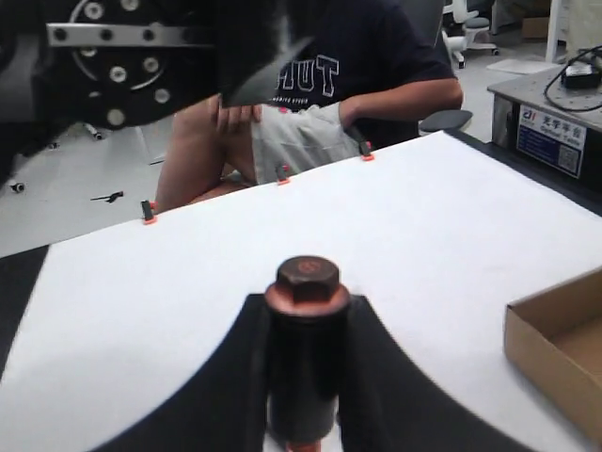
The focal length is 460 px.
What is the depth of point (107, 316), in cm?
46.6
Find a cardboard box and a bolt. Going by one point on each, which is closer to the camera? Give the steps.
Cardboard box: pixel (565, 358), depth ≈ 28.5 cm
Bolt: pixel (310, 277), depth ≈ 10.4 cm
Depths: 10.4 < 28.5
Closer to the camera: bolt
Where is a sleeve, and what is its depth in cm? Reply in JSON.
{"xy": [408, 60], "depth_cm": 91.8}
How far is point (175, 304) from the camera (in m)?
0.465
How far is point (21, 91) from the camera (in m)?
0.154
